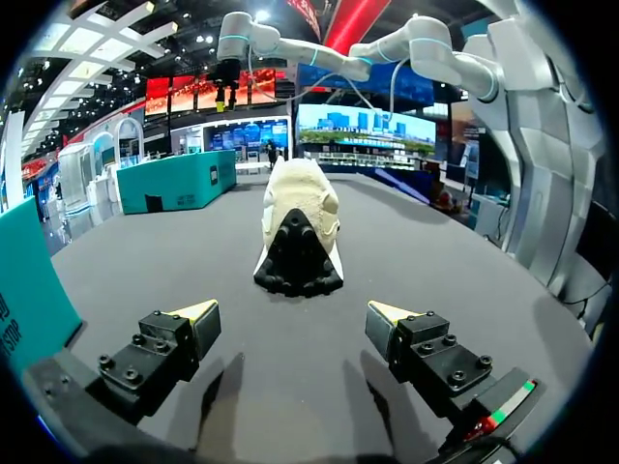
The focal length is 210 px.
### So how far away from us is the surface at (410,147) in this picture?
approx. 242.0 centimetres

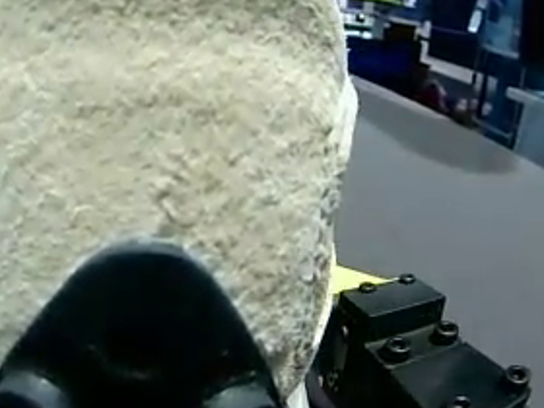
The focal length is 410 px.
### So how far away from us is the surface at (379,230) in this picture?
approx. 21.3 centimetres

